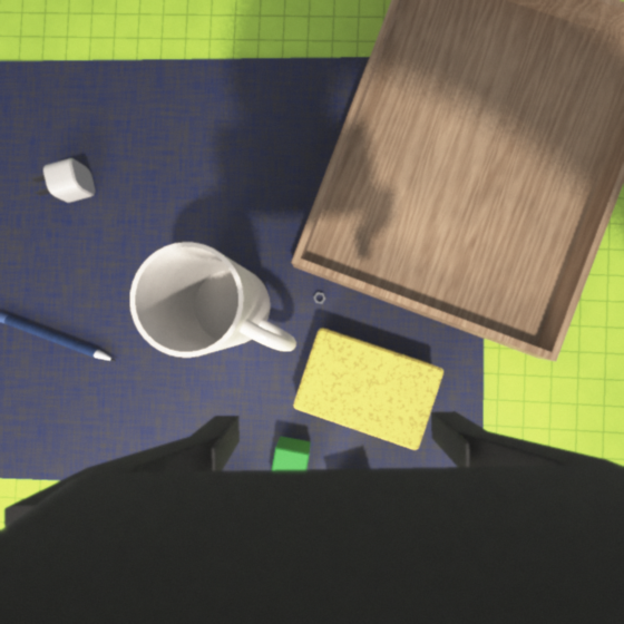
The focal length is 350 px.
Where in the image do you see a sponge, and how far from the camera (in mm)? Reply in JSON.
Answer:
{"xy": [368, 388], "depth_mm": 289}

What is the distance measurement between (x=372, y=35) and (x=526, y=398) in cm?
36.6

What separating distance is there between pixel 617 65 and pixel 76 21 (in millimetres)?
509

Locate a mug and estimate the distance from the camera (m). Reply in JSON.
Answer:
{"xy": [201, 303], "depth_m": 0.326}

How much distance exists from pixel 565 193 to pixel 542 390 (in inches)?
7.04

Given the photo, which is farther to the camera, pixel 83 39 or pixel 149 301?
pixel 83 39

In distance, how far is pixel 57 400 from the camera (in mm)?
333

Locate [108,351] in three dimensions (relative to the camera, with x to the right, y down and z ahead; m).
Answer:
(-0.192, 0.037, 0.332)

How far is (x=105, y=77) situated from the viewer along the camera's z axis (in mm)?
338

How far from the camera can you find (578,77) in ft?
1.043

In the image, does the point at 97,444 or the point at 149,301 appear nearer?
the point at 149,301

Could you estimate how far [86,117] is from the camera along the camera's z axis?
13.31 inches

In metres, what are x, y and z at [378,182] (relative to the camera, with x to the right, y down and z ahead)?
(0.061, -0.119, 0.323)

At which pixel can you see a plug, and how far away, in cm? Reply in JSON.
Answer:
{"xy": [67, 181], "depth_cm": 30.7}

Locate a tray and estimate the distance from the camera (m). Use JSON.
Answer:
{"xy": [478, 165], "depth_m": 0.320}

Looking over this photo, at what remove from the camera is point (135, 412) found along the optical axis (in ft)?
1.083

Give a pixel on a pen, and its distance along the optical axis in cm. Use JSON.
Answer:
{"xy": [52, 337], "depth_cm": 32.6}

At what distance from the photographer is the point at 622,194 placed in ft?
1.046

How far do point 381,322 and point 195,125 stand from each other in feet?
0.840

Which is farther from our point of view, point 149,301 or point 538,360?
point 538,360

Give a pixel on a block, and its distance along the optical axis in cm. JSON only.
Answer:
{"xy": [291, 454], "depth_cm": 29.4}

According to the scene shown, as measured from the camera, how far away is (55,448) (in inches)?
13.09

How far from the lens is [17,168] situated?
34.0 centimetres
